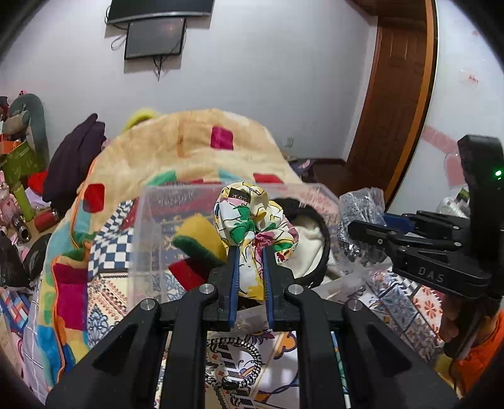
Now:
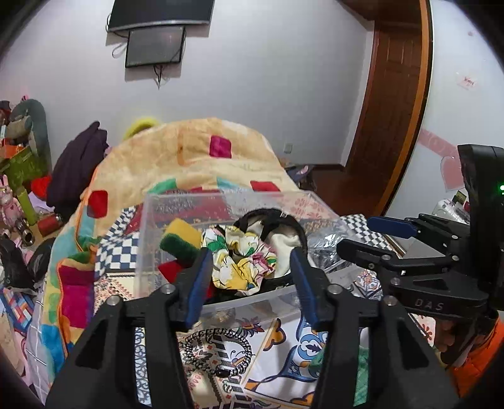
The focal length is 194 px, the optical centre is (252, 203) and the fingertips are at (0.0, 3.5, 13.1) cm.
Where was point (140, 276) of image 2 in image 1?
[134, 277]
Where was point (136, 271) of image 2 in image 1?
[130, 271]
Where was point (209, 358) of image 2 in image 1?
[214, 369]
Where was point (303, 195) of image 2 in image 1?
[308, 189]
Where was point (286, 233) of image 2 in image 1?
[306, 225]
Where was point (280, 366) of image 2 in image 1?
[292, 375]
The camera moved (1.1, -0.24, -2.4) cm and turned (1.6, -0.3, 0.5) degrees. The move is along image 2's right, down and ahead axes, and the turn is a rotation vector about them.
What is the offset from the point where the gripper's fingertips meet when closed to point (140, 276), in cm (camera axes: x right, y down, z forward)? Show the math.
Same point in image 1: (134, 277)
Lens distortion: too large to triangulate
Estimated depth: about 12.6 cm
Right of the camera: about -8.8 cm
Down from the camera: about 5.8 cm
From the fingertips = (right, down, depth) - fingertips = (-8.8, 5.8, 12.6) - (0.0, 3.5, 13.1) = (-8.8, 2.3, -0.5) cm
Would closing now pinch that exact spot? no
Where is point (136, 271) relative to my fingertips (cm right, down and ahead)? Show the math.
Same point in image 1: (130, 271)
Lens distortion: too large to triangulate
Estimated depth: about 12.9 cm
Right of the camera: about -9.3 cm
Down from the camera: about 5.5 cm
From the fingertips = (right, down, depth) - fingertips = (-9.3, 5.5, 12.9) - (0.0, 3.5, 13.1) = (-9.3, 2.0, -0.2) cm
Would closing now pinch that exact spot? no
